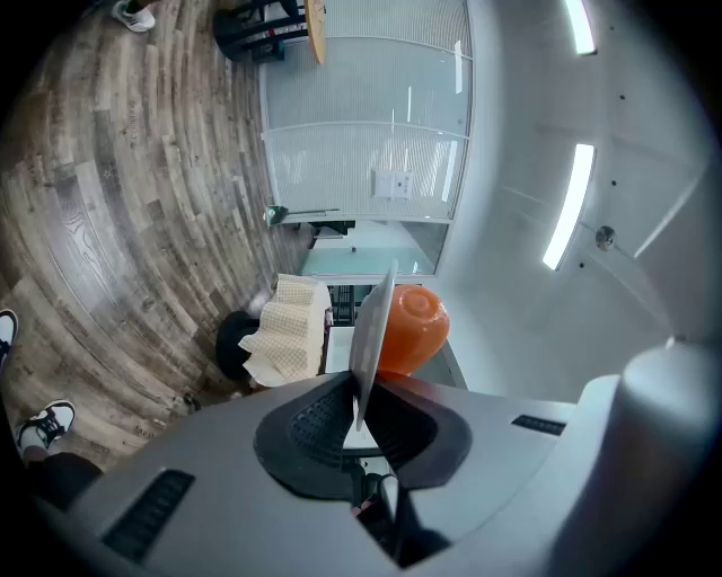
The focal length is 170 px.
Between the spot at pixel column 328, row 249 and the orange food at column 412, row 328, the distance is 10 ft.
Along the camera's viewing axis, the spot at pixel column 385, row 246 is 10 ft out.
As for the spot at pixel column 328, row 249 and the orange food at column 412, row 328, the farther away is the spot at pixel column 328, row 249.
The spot at pixel column 473, row 351 sits 5 ft from the camera.
Relative to the camera, the spot at pixel column 424, row 255 is deeper than the spot at pixel column 230, row 236 by 6 ft.
The depth of the spot at pixel column 389, row 245 is 11 ft.
